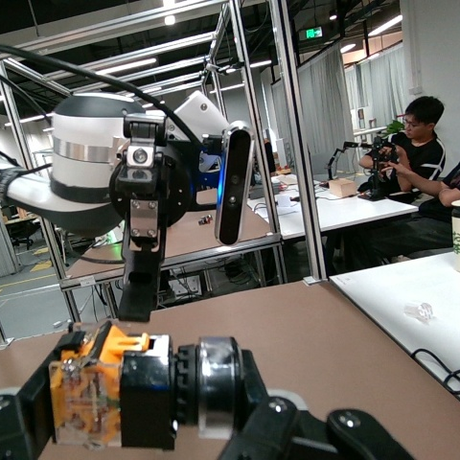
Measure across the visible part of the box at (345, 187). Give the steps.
True size ≈ 17.4 cm
Edges: (329, 187), (356, 187)
Size in pixels = 356 − 329 = 27 px
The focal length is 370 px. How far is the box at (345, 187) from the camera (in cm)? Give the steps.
Depth = focal length × true size ÷ size in pixels = 370 × 17.4 ÷ 27 = 238.4 cm
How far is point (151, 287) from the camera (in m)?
0.340
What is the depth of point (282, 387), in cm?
78.8
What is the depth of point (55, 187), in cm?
37.0
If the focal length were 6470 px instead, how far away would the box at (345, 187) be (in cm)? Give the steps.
Depth = focal length × true size ÷ size in pixels = 6470 × 17.4 ÷ 27 = 4169.6 cm
